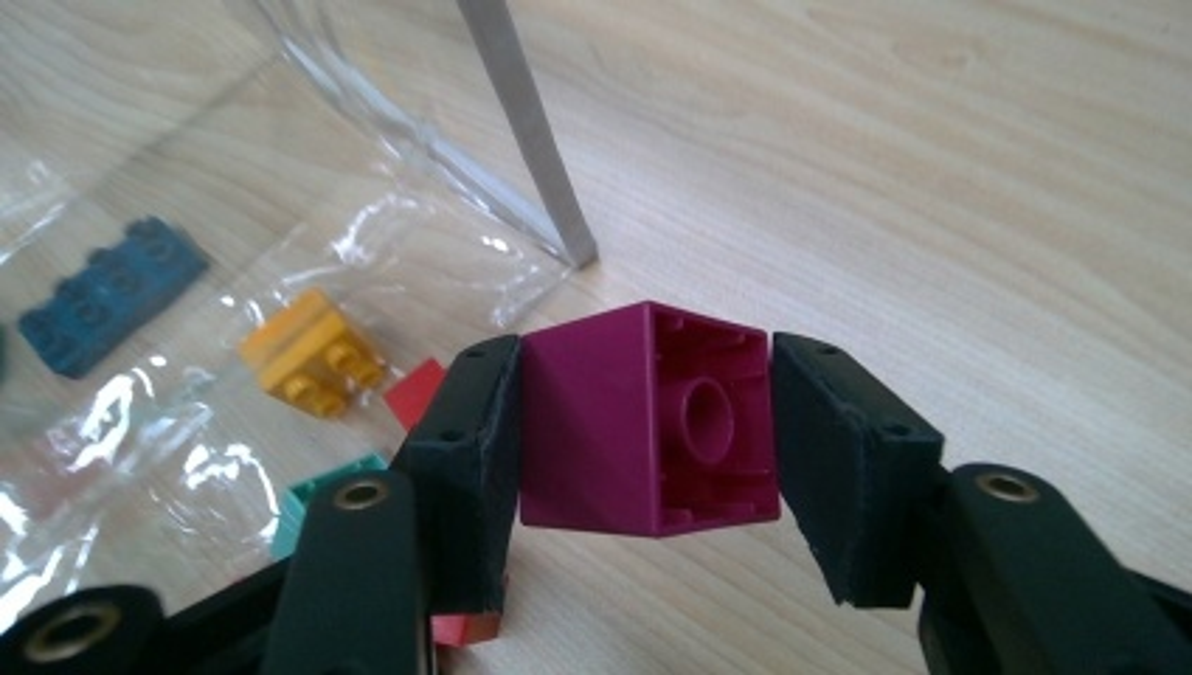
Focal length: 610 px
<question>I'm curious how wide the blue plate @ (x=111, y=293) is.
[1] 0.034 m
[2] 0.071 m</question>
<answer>[1] 0.034 m</answer>
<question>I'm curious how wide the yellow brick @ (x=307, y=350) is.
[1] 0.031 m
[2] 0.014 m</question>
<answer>[1] 0.031 m</answer>
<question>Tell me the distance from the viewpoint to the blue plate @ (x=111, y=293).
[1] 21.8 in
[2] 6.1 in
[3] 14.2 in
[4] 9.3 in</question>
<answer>[4] 9.3 in</answer>
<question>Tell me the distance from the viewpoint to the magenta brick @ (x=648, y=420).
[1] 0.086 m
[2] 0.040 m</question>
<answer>[1] 0.086 m</answer>
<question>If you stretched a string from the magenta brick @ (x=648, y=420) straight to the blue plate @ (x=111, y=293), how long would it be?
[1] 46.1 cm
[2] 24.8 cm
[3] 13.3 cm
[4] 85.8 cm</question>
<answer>[2] 24.8 cm</answer>
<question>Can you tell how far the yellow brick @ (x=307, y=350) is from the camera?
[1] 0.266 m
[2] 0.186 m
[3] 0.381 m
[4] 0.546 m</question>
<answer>[2] 0.186 m</answer>
